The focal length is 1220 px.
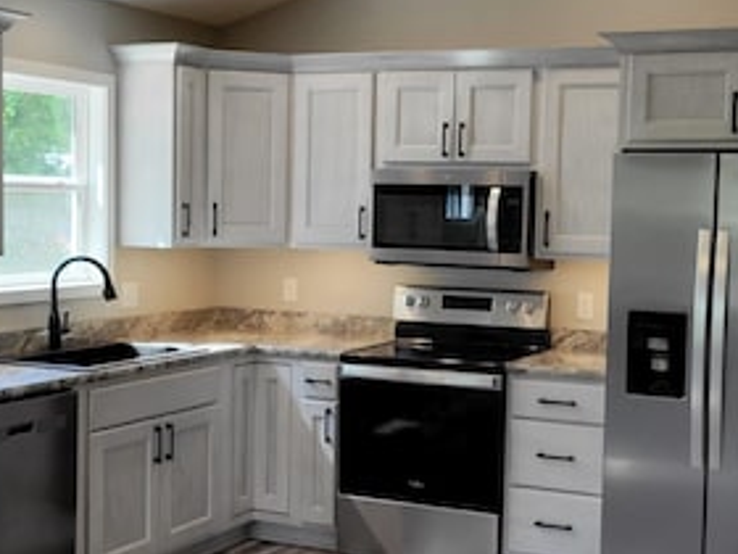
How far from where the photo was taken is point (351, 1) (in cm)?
561

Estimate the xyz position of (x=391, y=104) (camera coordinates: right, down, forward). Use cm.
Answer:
(10, -72, 513)

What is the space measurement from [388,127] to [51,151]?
138 cm

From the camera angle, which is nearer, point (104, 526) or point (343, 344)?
point (104, 526)

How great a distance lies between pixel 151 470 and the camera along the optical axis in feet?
15.0

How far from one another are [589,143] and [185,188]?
5.55 feet

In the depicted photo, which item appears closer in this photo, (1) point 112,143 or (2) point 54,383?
(2) point 54,383

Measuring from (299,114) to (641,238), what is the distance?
177 cm

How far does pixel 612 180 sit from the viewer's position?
4408 millimetres

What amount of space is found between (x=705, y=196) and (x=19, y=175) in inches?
102

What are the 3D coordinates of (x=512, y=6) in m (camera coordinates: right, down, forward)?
(0.62, -1.17, 5.29)

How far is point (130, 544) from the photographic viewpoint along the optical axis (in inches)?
175

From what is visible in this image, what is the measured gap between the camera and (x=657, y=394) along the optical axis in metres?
4.22

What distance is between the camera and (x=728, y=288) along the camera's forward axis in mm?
4061

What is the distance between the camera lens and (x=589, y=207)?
4806mm

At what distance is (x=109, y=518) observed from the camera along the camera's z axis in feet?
14.3

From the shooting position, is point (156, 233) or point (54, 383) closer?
point (54, 383)

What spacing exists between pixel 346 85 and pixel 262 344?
115 cm

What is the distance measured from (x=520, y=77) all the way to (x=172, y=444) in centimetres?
198

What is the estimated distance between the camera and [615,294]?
168 inches

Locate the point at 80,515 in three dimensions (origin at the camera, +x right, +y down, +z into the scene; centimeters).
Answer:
(-99, 82, 421)
